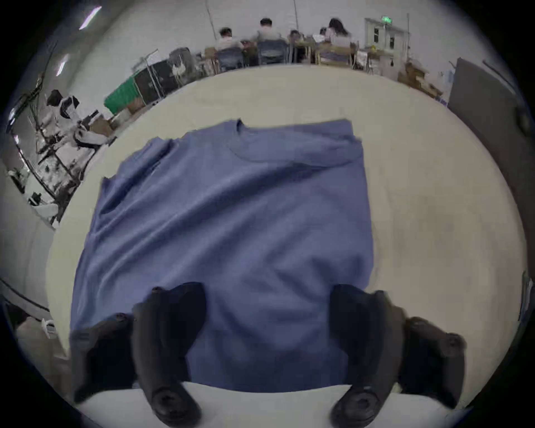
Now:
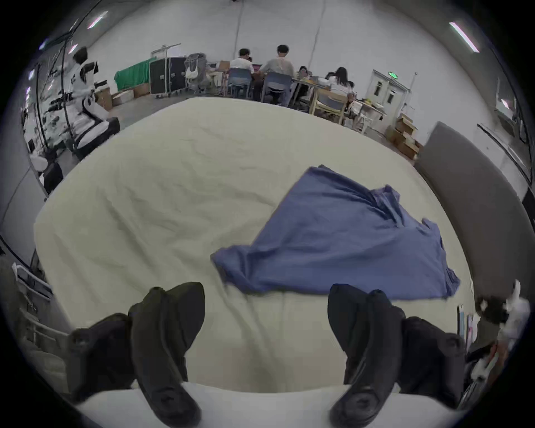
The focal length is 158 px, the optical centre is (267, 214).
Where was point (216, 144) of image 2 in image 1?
[221, 109]
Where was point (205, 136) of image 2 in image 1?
[204, 107]
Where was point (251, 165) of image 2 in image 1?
[284, 118]
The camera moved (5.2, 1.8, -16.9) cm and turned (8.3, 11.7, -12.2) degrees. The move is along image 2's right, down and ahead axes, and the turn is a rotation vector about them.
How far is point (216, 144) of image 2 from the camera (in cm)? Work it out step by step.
Same point in image 1: (221, 109)
Lens distortion: too large to triangulate
Depth by eye ≈ 46.5 cm
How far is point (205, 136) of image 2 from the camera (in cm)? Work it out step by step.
Same point in image 1: (204, 107)
Lens distortion: too large to triangulate
Depth by eye ≈ 49.4 cm
